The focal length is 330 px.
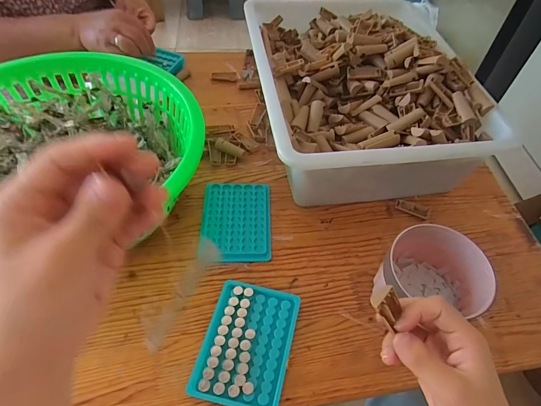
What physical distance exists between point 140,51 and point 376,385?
24.78 inches

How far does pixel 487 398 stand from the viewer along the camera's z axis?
0.209m

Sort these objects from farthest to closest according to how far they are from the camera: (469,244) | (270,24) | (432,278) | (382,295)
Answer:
(270,24), (432,278), (469,244), (382,295)

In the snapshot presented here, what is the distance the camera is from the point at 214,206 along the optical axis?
478 millimetres

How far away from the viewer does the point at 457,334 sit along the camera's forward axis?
0.724ft

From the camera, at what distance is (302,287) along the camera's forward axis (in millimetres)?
417

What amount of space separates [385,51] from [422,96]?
0.092 m

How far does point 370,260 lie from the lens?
440 mm

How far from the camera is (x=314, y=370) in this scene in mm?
357

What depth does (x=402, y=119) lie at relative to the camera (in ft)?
1.503

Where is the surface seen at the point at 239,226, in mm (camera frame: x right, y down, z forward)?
(-41, 33, 462)

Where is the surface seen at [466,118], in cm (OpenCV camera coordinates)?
(26.3, -11.3, 43.8)

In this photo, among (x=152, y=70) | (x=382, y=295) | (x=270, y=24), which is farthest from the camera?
(x=270, y=24)

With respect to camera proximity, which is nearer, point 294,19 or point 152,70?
point 152,70

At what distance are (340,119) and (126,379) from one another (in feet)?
1.333

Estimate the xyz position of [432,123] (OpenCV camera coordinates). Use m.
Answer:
(0.219, -0.107, 0.443)

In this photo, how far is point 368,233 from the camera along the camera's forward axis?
1.536ft

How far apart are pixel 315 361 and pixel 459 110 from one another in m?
0.379

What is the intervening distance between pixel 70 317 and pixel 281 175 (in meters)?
0.391

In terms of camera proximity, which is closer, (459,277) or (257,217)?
(459,277)

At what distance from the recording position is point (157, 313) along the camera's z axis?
0.395 m

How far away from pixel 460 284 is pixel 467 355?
0.674 feet

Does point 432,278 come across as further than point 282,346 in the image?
Yes
